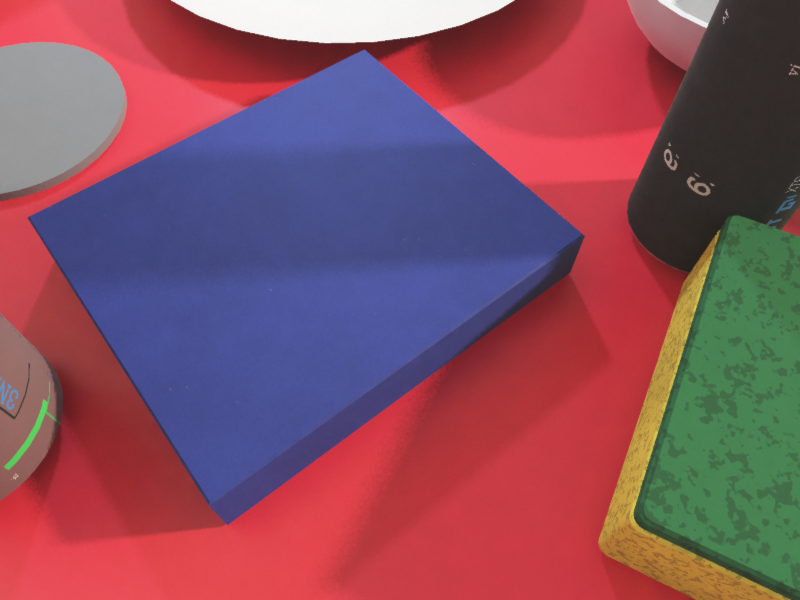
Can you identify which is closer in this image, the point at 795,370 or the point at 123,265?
the point at 795,370

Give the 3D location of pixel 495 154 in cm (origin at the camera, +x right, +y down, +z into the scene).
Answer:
(4.1, -6.2, 27.9)

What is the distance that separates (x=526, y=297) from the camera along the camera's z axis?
232 millimetres

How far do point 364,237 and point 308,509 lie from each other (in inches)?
3.58

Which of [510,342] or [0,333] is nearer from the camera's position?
[0,333]

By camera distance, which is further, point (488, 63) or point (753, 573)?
point (488, 63)

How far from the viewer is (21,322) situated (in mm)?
234

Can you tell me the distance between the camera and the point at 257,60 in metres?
0.31

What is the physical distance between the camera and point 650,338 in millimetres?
232

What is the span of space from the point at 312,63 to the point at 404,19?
48 mm

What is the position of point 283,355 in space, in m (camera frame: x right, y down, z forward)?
(-0.036, 0.017, 0.201)

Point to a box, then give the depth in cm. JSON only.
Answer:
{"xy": [301, 270], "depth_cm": 21.7}

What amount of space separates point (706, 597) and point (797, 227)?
0.15m

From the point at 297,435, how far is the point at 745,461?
12.0cm

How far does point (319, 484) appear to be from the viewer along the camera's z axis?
20.4 centimetres

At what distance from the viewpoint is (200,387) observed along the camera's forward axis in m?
0.20

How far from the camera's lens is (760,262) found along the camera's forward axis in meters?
0.20

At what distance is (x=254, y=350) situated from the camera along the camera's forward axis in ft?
0.66
